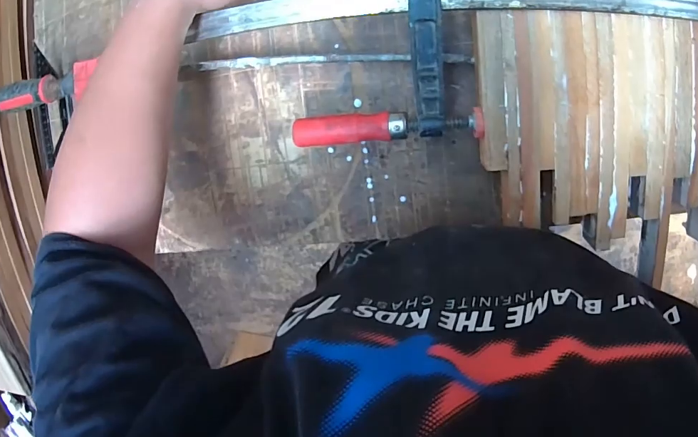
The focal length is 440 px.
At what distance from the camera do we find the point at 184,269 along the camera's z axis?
1.569m

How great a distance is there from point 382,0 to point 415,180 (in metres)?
0.207

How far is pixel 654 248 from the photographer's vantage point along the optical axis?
0.382 m

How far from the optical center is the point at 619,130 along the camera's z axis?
0.347 metres

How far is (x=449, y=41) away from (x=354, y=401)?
368mm

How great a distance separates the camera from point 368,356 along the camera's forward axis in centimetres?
23.5

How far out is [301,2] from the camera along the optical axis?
0.352m

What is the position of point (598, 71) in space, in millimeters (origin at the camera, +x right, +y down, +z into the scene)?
(221, -135, 334)

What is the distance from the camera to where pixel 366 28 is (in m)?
0.442

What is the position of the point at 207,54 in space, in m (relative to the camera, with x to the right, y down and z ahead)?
(-0.171, -0.187, 0.471)

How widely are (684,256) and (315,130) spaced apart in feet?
5.260

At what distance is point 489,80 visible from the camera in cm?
35.4

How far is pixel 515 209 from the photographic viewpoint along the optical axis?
386 mm

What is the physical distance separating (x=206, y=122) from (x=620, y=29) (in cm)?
45.7

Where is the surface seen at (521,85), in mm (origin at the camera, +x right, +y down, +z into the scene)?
(148, -117, 350)

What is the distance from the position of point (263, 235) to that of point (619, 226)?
402mm

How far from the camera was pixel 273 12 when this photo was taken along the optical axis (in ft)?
1.177

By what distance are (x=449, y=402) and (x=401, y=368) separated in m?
0.033
